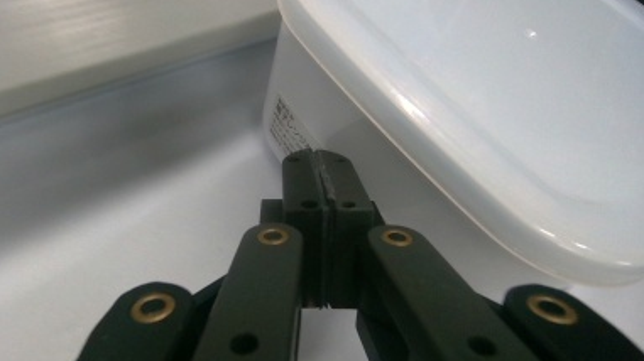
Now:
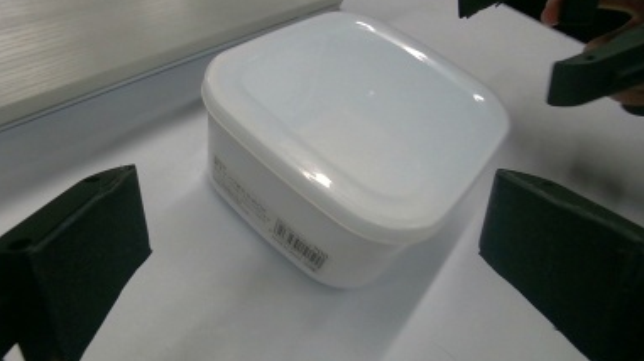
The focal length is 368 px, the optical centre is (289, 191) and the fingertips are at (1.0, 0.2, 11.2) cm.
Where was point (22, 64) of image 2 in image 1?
[93, 12]
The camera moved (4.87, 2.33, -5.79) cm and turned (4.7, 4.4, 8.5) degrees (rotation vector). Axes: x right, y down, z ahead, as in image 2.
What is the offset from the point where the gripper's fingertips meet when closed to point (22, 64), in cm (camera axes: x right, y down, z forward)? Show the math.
In image 1: (93, 12)
Lens distortion: small
With the camera's turn undone = (93, 12) rotated by (-4.7, -4.4, -8.5) degrees = (40, 73)
Disparity in x = 40 - 22 = 18 px
Pixels from centre = 40 - 289 = -249 px
Depth = (focal length * move right - pixels from centre * move ahead) / disparity = (368 * 4.87 - (-249) * (-5.79)) / 18 = (1792.16 - 1441.71) / 18 = 350.45 / 18 = 19.5 cm
Right of the camera = (x - centre x) * depth / focal length = (22 - 289) * 19.5 / 368 = -14.1 cm
Down from the camera = (y - centre y) * depth / focal length = (64 - 191) * 19.5 / 368 = -6.7 cm
From the fingertips = (right, down, depth) - fingertips = (-14.1, -6.7, 19.5) - (1.0, 0.2, 11.2) = (-15.1, -6.9, 8.3) cm
Would the fingertips close on that exact spot? no
